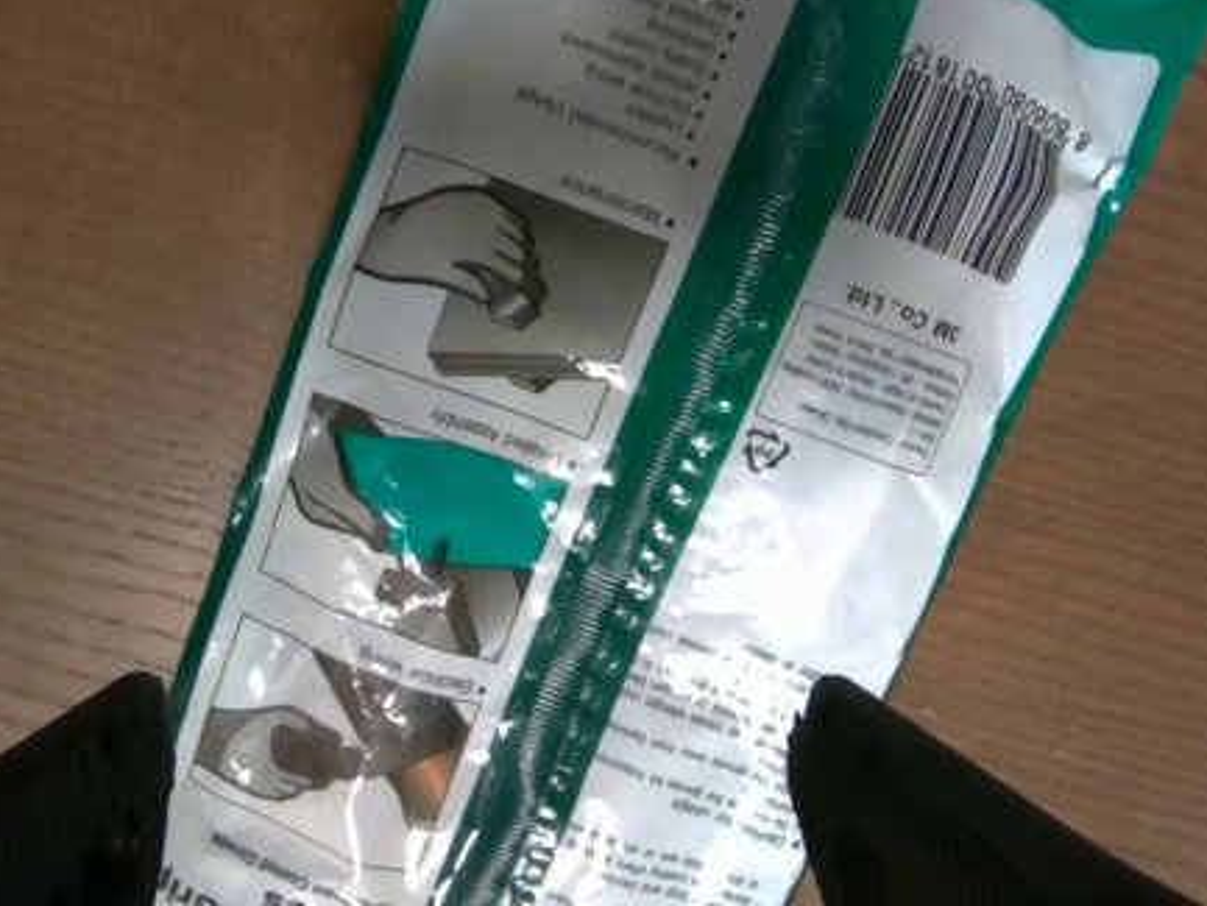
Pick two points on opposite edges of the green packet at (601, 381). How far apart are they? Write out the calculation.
True size ~ 13.1 cm
Endpoints: (309, 282), (972, 507)
Size in pixels = sqrt((972 - 309)**2 + (507 - 282)**2) = 700 px
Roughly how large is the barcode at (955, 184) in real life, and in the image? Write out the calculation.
True size ~ 2.7 cm
Endpoints: (929, 249), (990, 99)
Size in pixels = sqrt((990 - 929)**2 + (249 - 99)**2) = 162 px
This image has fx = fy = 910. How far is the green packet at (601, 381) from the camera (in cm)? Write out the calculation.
Depth = focal length * true size / size in pixels = 910 * 13.1 / 700 = 17.0 cm
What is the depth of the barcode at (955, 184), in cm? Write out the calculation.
Depth = focal length * true size / size in pixels = 910 * 2.7 / 162 = 15.2 cm
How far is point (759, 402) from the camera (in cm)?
16.4
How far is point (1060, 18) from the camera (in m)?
0.156
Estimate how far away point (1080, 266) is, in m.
0.163
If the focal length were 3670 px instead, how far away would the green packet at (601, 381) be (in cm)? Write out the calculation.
Depth = focal length * true size / size in pixels = 3670 * 13.1 / 700 = 68.7 cm
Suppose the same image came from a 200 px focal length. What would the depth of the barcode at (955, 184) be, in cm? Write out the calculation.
Depth = focal length * true size / size in pixels = 200 * 2.7 / 162 = 3.3 cm
